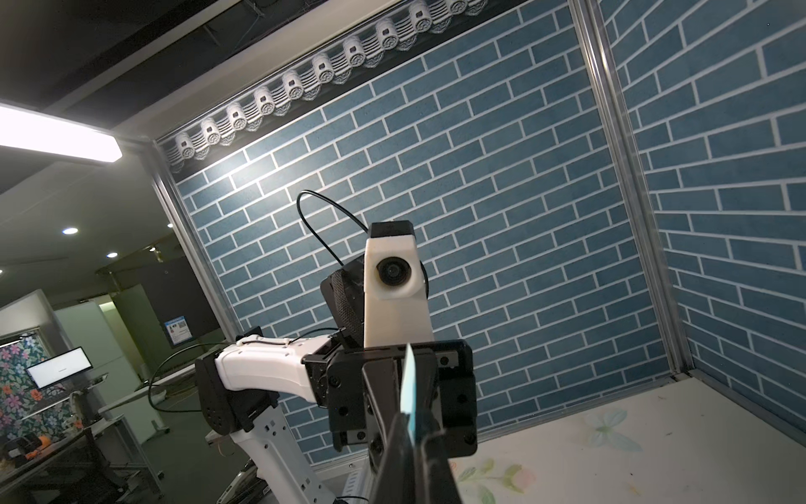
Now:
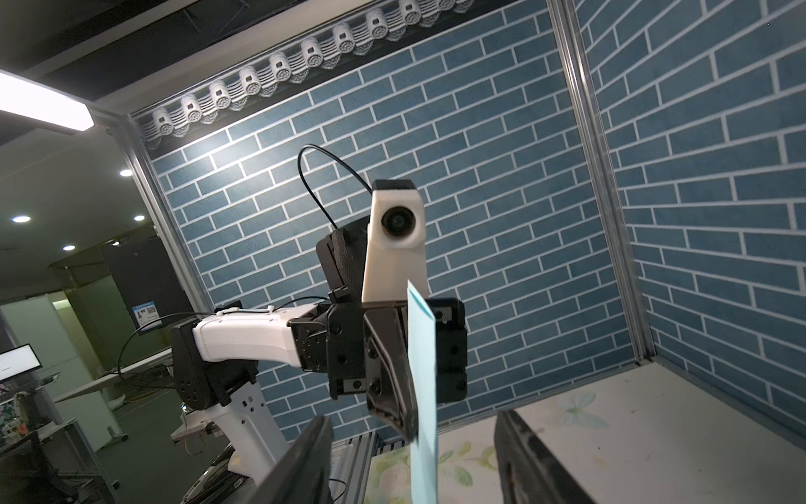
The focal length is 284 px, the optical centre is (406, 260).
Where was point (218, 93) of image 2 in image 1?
[235, 115]
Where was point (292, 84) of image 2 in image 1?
[305, 101]
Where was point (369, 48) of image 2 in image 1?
[380, 59]
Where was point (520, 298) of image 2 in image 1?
[543, 309]
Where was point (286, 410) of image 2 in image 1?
[310, 420]
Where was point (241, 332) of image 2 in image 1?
[259, 364]
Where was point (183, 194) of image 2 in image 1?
[206, 215]
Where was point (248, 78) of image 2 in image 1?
[263, 98]
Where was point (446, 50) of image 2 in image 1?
[459, 56]
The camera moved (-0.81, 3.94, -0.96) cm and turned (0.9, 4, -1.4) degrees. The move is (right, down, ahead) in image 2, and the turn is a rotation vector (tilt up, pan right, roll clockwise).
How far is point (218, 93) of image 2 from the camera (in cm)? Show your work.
Match in image 1: (235, 115)
Lens distortion: small, but non-square pixels can throw off triangulation
Depth ≈ 62.7 cm
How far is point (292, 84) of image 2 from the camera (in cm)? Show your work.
Match in image 1: (305, 101)
Lens distortion: small, but non-square pixels can throw off triangulation
Depth ≈ 62.4 cm
